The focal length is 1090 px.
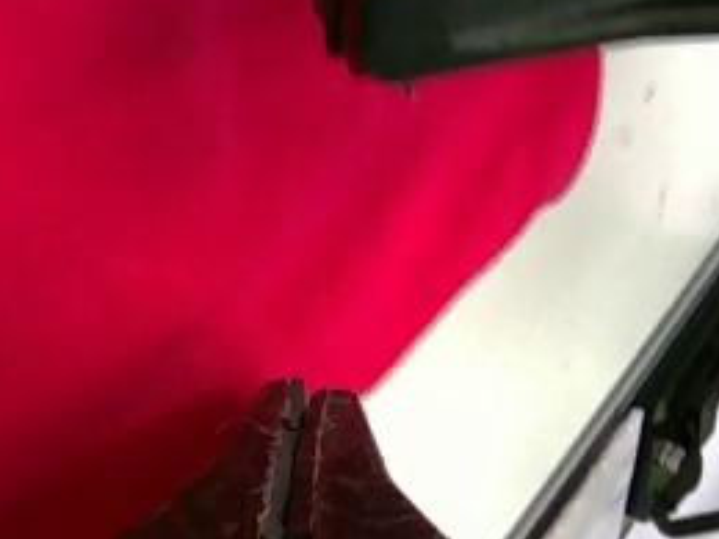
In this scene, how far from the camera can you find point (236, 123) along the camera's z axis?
0.15m

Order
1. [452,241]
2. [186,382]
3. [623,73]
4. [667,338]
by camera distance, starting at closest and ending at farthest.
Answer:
[186,382] < [452,241] < [623,73] < [667,338]

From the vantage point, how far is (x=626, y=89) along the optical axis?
0.29 metres

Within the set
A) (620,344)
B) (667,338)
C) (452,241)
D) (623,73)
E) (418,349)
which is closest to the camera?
(452,241)

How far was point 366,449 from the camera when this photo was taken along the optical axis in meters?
0.12

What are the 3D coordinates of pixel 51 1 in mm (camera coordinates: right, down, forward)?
(-33, -28, 115)

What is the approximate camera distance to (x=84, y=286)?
0.431 ft

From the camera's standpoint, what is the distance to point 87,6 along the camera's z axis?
119mm

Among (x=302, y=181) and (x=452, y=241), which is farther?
(x=452, y=241)

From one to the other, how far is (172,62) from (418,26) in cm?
4.6

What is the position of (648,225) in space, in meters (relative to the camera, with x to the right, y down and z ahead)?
(0.092, -0.014, 0.349)

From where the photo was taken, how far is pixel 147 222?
0.455ft

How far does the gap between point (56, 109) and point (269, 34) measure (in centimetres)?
3.7

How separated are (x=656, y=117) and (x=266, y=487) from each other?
25.0cm

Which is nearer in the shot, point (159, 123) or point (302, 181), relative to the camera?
point (159, 123)

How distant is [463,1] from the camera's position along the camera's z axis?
96 millimetres

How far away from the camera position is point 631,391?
0.39 meters

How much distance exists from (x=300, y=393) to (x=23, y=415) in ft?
0.11

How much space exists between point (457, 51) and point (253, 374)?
0.256 feet

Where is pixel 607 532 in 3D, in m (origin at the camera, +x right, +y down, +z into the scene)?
(0.095, 0.101, 0.416)

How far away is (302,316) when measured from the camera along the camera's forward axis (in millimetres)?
172

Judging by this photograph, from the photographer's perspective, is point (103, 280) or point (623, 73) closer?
point (103, 280)

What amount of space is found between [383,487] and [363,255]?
0.266 ft
